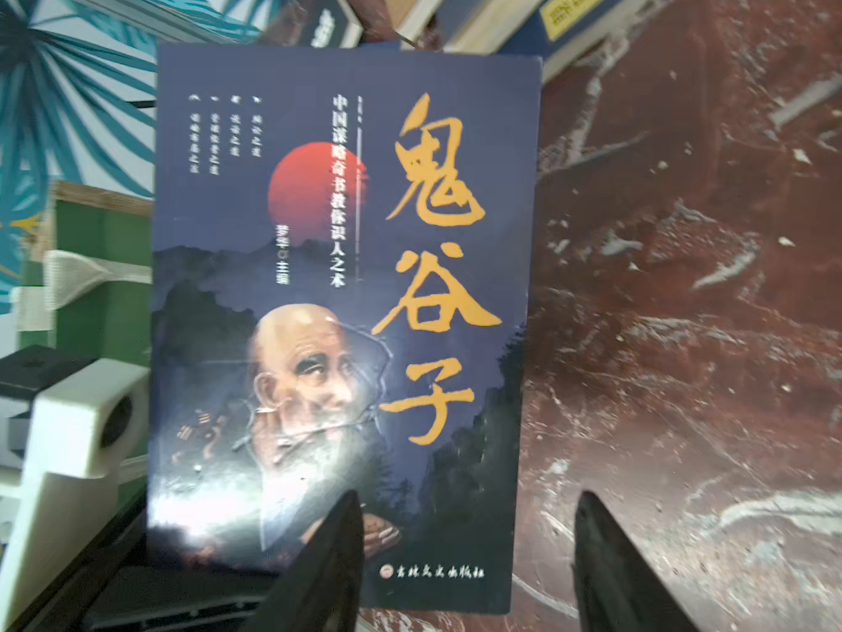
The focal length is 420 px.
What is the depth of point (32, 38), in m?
0.59
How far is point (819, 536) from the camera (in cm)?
19.2
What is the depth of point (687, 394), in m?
0.23
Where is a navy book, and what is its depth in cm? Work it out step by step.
Pixel: (348, 167)
Endpoints: (152, 318), (523, 335)
Span in pixels = √((523 - 152)² + (335 - 318)²) = 371 px
True span ≈ 14.3 cm
Depth = focal length × true span / span in pixels = 420 × 14.3 / 371 = 16.2 cm
